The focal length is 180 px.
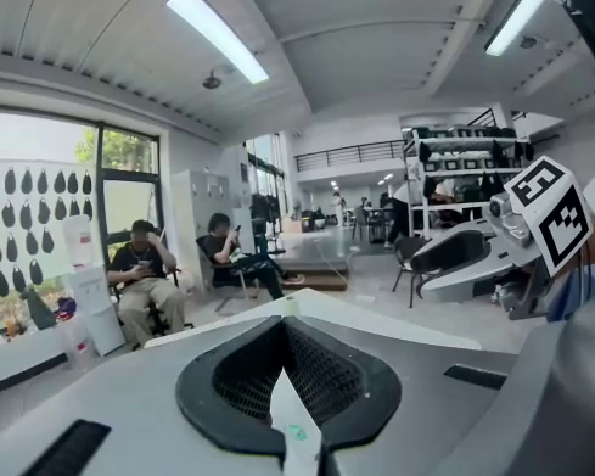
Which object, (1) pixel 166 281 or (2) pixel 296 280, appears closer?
(1) pixel 166 281

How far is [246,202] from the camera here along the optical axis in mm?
4252

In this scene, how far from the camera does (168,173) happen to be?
2199 millimetres

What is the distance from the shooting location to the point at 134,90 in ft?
4.33

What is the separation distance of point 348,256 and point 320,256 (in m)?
0.51

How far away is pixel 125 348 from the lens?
3.922 feet

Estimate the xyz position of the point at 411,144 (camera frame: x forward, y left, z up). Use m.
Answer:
(2.161, -1.599, 1.251)

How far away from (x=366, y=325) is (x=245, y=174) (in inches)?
172.05

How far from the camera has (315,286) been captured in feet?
8.37

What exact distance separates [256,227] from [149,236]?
304.0cm

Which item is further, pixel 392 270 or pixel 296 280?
pixel 392 270

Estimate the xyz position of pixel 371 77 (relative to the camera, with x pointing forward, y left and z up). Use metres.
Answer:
(1.984, -1.109, 2.222)

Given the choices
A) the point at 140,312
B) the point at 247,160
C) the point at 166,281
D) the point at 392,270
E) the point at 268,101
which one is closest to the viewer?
the point at 140,312

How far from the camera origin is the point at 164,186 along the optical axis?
88.56 inches

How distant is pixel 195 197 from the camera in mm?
2188

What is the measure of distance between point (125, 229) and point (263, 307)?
7.891 ft

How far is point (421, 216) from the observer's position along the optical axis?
266.1 cm

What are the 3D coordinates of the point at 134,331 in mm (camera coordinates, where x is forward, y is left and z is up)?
(1026, 1235, -761)

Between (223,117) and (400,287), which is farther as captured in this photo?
(223,117)

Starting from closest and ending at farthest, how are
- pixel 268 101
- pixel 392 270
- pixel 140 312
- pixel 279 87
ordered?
pixel 140 312 → pixel 279 87 → pixel 268 101 → pixel 392 270

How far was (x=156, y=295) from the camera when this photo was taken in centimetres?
127.8

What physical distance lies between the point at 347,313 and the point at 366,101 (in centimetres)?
320.1

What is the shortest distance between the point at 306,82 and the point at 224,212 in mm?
2304
